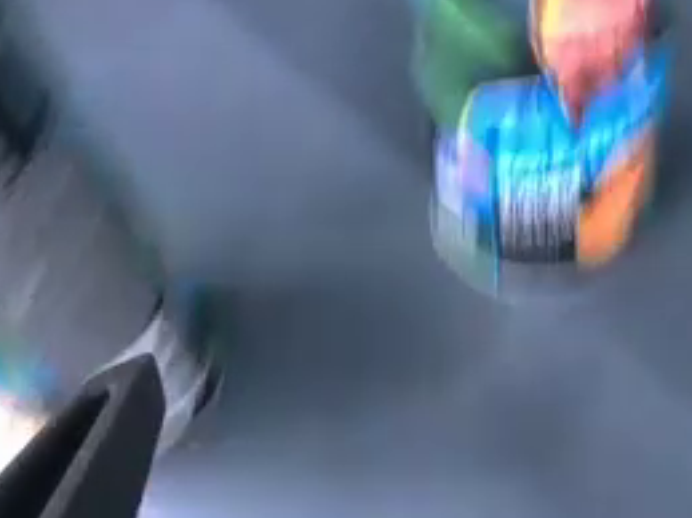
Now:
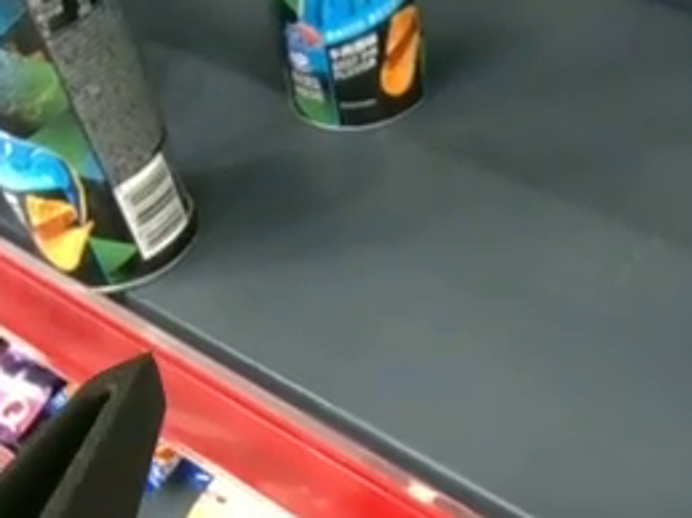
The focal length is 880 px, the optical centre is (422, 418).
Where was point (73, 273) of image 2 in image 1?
hidden
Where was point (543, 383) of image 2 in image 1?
out of view
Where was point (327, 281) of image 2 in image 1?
out of view
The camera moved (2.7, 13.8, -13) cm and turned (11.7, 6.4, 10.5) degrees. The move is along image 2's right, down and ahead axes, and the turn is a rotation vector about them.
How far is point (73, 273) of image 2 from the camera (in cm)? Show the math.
In image 1: hidden, so can't triangulate
Estimated depth ~ 33.0 cm
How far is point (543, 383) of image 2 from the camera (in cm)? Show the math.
In image 1: out of view, so can't triangulate
Estimated depth ~ 29.3 cm
